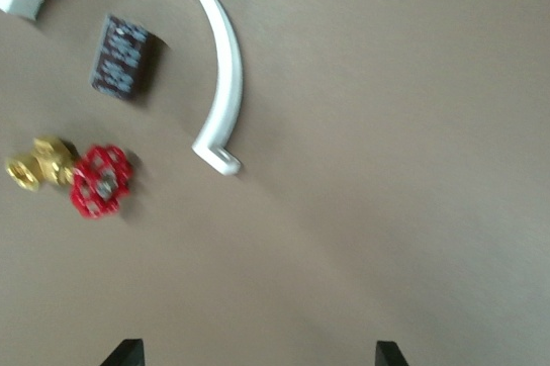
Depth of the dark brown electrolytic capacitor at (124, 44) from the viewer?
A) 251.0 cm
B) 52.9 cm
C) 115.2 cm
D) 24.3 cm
D) 24.3 cm

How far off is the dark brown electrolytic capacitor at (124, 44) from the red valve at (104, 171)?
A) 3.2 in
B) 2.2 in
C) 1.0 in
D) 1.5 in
A) 3.2 in

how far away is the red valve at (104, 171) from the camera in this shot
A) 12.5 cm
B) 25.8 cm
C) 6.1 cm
B) 25.8 cm

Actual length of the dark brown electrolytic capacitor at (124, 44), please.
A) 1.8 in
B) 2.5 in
A) 1.8 in

